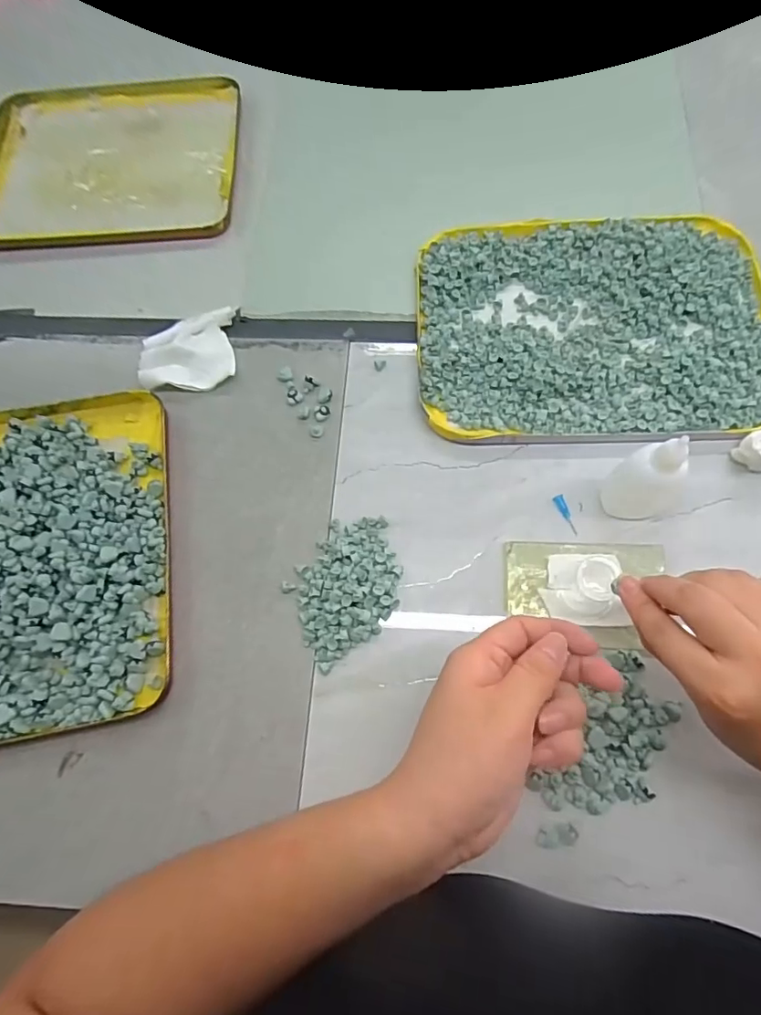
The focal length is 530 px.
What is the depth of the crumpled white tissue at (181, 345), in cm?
42.7
